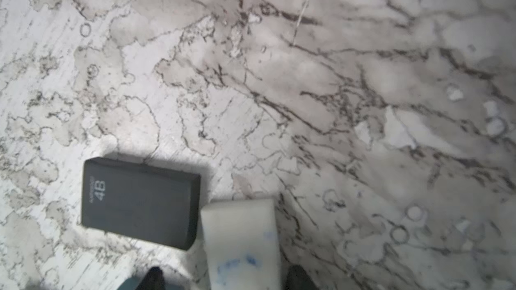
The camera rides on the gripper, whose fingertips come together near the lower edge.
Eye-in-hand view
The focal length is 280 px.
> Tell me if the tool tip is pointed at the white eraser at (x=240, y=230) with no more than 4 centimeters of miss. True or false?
true
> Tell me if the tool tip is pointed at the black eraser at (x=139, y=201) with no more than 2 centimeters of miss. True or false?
false
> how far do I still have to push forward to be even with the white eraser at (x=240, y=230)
0.006 meters
